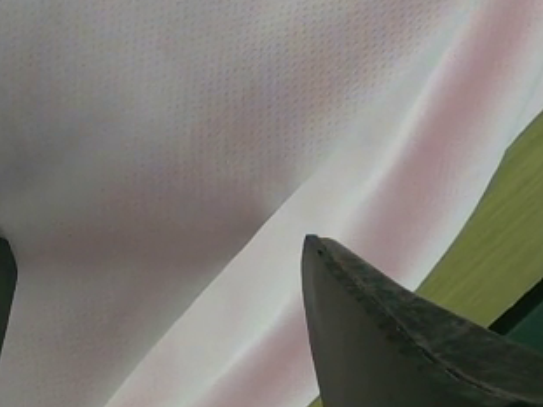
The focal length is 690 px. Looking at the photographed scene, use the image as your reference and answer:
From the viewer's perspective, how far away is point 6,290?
13.7cm

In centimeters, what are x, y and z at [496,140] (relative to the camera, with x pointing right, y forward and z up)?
(6.9, 22.2, 2.0)

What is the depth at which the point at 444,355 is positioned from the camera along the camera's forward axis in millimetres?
85

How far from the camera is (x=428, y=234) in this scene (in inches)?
9.22

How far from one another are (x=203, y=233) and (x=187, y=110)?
0.131 ft

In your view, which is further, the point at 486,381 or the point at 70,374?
the point at 70,374

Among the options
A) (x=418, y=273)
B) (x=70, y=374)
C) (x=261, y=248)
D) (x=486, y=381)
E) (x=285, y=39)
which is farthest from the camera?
(x=418, y=273)

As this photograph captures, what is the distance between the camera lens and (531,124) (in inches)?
10.18

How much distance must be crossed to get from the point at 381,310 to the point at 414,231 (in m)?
0.134

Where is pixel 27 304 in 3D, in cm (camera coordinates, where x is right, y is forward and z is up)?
(-5.8, 15.8, -2.4)

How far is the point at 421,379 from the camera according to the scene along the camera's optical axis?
0.258 feet

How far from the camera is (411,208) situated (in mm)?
227

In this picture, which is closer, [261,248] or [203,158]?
[203,158]

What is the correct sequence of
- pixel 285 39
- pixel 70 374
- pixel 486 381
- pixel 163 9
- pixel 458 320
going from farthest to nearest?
pixel 70 374, pixel 285 39, pixel 163 9, pixel 458 320, pixel 486 381

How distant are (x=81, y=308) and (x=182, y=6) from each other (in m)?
0.080

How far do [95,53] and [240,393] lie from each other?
0.156m

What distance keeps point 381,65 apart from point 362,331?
94 millimetres

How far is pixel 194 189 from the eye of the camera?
0.558 feet

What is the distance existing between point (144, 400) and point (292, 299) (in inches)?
2.26

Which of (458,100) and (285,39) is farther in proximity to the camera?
(458,100)

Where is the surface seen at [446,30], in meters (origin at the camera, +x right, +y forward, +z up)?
(0.046, 0.188, 0.046)

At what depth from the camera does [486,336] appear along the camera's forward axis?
94 millimetres

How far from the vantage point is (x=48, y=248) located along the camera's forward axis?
0.151 meters
